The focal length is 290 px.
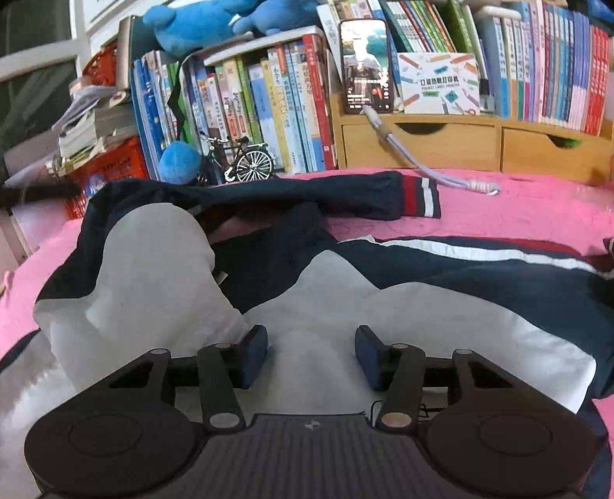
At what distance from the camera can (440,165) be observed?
1.227ft

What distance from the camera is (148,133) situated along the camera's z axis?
0.45m

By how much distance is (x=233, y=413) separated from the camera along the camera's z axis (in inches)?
2.24

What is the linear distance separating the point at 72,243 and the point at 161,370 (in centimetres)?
55.2

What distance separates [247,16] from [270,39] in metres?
0.08

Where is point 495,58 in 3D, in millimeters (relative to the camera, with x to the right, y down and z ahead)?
(273, -286, 295)

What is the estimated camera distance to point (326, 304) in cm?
16.2

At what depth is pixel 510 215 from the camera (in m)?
0.26

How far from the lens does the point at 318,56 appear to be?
35.3cm

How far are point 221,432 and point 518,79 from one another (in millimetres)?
495

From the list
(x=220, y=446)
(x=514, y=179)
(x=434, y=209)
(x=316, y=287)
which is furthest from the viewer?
(x=514, y=179)

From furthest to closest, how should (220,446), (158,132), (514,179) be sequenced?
(158,132) → (514,179) → (220,446)

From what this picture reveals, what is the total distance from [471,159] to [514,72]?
0.16 m

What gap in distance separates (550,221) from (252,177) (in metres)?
0.42

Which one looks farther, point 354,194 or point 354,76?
point 354,76

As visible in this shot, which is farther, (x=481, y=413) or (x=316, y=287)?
(x=316, y=287)

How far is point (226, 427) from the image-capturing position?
0.05m

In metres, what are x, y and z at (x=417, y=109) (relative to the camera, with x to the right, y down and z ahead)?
(0.153, -0.197, 0.356)

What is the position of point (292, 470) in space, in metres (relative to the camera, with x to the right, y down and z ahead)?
(-0.003, 0.038, 0.041)

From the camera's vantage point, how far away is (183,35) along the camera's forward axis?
36.6 centimetres

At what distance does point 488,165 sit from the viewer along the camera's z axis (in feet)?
1.15

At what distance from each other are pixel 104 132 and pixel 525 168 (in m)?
0.70

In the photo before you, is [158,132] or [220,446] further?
[158,132]
